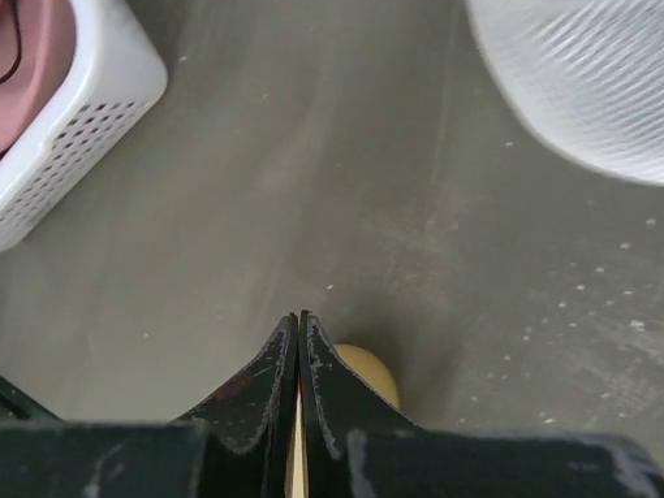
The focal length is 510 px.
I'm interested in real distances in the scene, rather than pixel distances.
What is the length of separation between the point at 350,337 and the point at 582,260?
0.13 metres

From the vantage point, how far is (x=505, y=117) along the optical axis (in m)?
0.26

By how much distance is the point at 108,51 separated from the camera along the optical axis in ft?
0.71

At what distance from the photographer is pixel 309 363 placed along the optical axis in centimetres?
10.4

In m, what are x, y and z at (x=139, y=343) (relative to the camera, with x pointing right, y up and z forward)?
(-0.135, -0.067, 0.351)

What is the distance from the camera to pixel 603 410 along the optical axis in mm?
253

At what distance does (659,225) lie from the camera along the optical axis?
0.24 metres

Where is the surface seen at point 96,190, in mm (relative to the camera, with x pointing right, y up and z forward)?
(-164, 41, 350)

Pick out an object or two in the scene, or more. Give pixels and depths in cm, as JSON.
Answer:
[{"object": "tabletop", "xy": [287, 135], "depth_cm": 29.7}]

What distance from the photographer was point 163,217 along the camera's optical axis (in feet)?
1.09

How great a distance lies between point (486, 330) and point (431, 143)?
102mm

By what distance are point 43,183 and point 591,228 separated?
11.94 inches

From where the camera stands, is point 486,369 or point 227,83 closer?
point 486,369

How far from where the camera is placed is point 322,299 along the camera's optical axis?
0.982 feet

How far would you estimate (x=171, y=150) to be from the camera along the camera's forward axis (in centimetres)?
32.6

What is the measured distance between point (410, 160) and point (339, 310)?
0.09m

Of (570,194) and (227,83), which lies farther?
(227,83)

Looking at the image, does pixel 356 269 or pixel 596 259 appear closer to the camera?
pixel 596 259
